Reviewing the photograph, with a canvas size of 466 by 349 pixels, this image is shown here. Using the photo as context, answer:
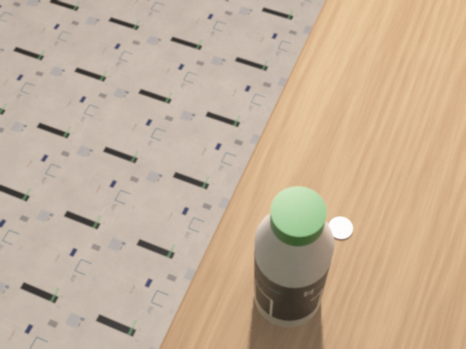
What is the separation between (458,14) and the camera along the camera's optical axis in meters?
0.59

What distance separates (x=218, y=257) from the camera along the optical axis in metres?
0.48

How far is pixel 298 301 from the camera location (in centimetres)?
41.0

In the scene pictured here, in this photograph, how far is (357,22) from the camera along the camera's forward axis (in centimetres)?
59.2

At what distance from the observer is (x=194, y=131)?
136.9cm

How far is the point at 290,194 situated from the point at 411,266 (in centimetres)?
16.4

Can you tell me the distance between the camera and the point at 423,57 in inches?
22.46

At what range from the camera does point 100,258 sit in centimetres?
123.5

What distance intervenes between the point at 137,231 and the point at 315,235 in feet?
3.08

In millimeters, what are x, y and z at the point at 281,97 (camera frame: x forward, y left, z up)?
(554, -41, 65)

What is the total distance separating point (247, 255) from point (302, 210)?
141 millimetres

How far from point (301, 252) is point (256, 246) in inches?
1.27

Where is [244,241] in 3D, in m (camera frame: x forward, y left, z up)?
(0.490, -0.008, -0.050)

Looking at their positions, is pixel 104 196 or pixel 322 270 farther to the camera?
pixel 104 196

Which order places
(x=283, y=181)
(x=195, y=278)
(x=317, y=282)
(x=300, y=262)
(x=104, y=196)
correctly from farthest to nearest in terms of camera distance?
(x=104, y=196), (x=283, y=181), (x=195, y=278), (x=317, y=282), (x=300, y=262)

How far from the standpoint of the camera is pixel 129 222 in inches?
50.01

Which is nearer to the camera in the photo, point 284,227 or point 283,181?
point 284,227
